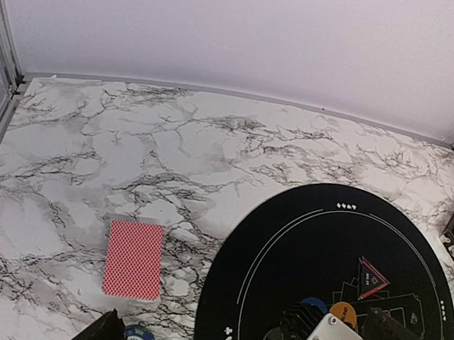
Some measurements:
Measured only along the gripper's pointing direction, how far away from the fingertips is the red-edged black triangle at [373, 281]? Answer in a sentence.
In the pointing direction, the distance still to close between the jaws and the red-edged black triangle at [373, 281] is 9.1in.

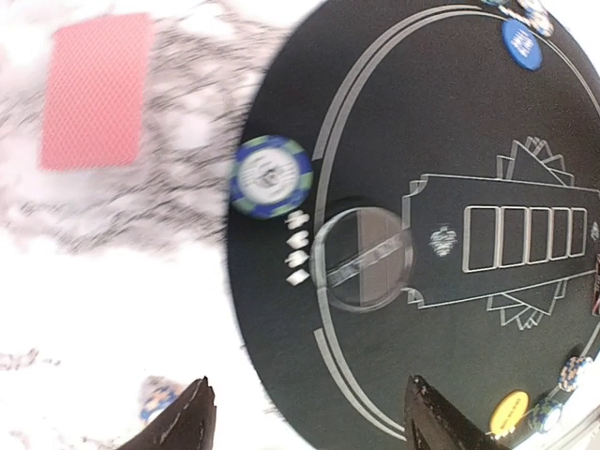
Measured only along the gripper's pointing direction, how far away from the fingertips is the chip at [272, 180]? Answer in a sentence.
In the pointing direction, the distance still to close between the jaws and the chip at [272, 180] is 3.5in.

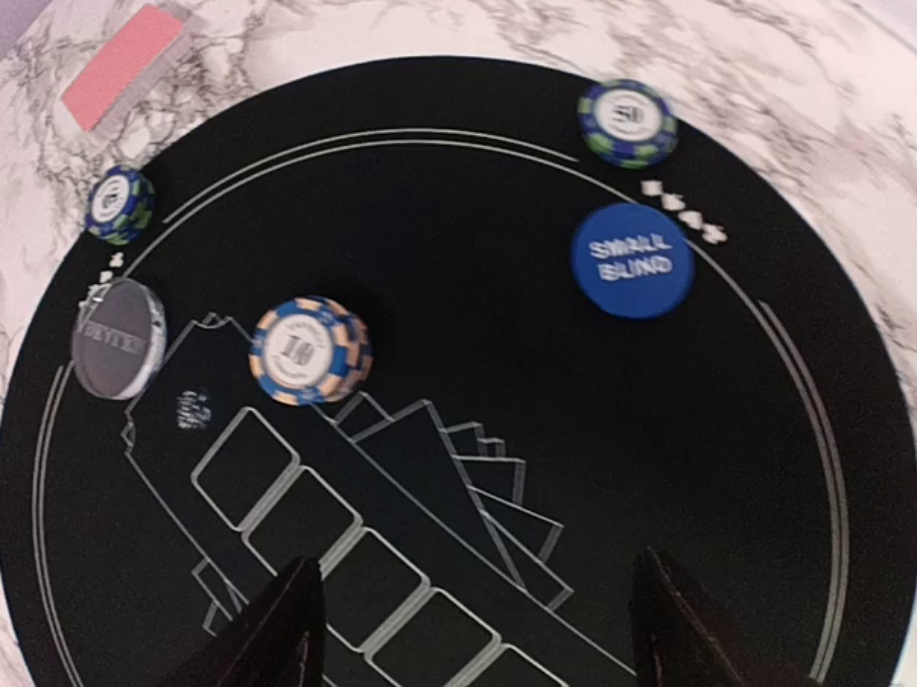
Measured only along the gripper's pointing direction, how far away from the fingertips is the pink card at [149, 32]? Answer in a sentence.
In the pointing direction, the distance still to close between the jaws and the pink card at [149, 32] is 9.7in.

